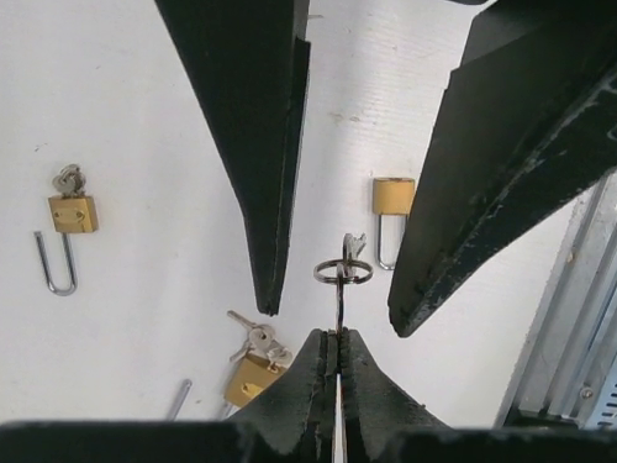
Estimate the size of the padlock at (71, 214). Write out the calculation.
True size ~ 3.1 cm
Edge pixels: (52, 215), (96, 213)
Size in the image = sqrt((96 - 52)**2 + (215 - 213)**2) = 44 px
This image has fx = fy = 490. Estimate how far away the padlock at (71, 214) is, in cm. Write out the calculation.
Depth = focal length * true size / size in the image = 490 * 3.1 / 44 = 34.5 cm
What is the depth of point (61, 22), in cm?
32.0
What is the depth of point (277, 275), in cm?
10.8
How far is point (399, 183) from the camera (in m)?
0.359
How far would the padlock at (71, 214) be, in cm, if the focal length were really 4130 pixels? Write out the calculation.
Depth = focal length * true size / size in the image = 4130 * 3.1 / 44 = 291.0 cm
